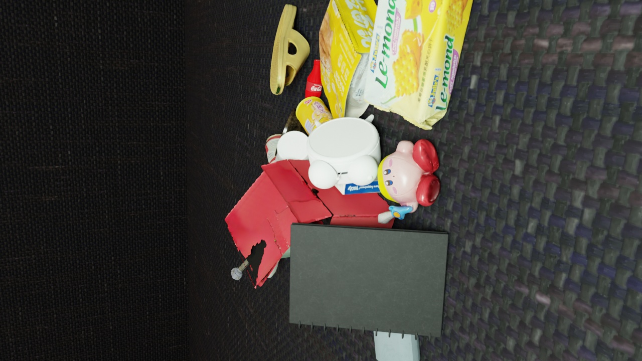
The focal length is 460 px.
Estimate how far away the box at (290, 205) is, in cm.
81.7
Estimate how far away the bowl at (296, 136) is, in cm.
109.7
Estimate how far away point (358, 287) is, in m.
0.685
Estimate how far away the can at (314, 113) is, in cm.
97.8
